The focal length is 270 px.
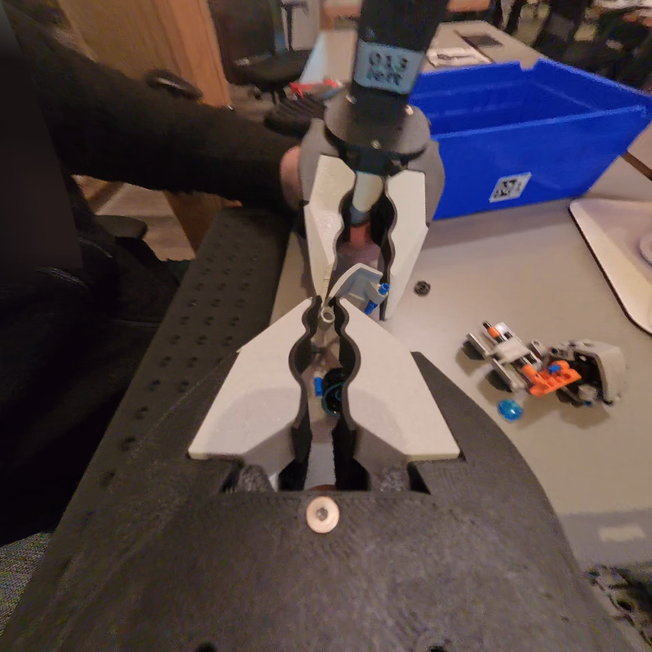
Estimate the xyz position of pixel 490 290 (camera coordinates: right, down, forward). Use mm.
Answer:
(170, -36, 282)

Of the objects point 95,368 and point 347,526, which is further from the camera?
point 95,368

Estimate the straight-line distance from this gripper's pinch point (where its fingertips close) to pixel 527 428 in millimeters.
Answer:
181

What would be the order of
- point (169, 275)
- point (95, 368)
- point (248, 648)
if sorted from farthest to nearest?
point (169, 275) > point (95, 368) > point (248, 648)

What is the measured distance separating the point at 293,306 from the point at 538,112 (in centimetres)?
48.8

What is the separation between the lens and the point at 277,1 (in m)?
1.945

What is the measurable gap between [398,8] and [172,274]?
0.419 m

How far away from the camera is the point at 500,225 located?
344 millimetres

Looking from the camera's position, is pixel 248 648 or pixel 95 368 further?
pixel 95 368

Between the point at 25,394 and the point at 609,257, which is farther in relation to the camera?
the point at 609,257

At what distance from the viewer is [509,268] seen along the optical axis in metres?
0.300

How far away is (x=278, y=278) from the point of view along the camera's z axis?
0.301 metres

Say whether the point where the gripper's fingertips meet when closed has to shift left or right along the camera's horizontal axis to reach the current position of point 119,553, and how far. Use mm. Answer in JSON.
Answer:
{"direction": "left", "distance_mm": 36}

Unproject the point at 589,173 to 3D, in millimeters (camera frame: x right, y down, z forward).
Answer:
(330, -190, 342)

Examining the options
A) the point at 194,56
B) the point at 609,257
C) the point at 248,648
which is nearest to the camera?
the point at 248,648

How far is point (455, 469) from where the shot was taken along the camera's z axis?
0.061 metres

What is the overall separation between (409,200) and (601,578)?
21.5 cm

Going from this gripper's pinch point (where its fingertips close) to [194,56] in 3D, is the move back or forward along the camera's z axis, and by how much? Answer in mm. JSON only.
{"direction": "forward", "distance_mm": 341}

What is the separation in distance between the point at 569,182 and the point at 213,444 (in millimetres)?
486

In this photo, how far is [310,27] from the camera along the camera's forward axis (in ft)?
8.056

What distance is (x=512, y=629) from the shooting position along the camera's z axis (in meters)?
0.038

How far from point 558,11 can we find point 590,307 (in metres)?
2.799

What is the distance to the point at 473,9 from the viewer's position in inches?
49.71

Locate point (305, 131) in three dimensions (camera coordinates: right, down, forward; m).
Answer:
(-0.036, -0.338, 0.475)

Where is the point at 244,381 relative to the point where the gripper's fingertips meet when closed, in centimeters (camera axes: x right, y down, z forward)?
(-2.5, 3.2, -7.0)

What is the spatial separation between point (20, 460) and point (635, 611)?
15.39 inches

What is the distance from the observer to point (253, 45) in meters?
1.907
